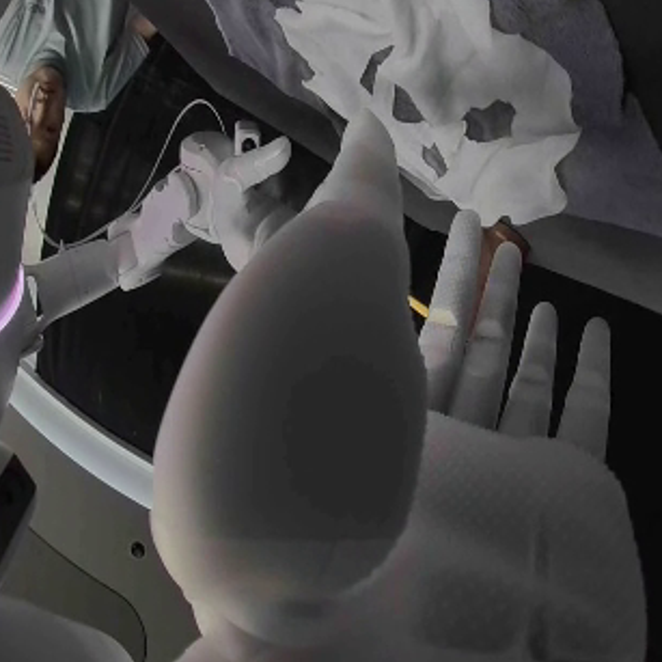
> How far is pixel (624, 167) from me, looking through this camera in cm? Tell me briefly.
7.5 centimeters.
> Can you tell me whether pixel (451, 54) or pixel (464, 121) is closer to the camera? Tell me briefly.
Pixel (451, 54), it seems.
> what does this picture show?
a close-up of a pale robot hand reaching over a dark surface, with a crumpled whitish piece of material near its fingertips.
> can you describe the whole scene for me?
a large pale robot hand fills the front of the view, with its thumb closest to the camera. behind it are a dark, shiny surface, a second robot arm and hand with a cable, and a crumpled whitish sheet with holes in it. part of a person can be seen in the upper left corner.
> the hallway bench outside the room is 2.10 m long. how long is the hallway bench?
2.10 m
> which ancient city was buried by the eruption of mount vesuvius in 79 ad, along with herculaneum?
pompeii
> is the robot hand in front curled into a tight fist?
no, its fingers are extended
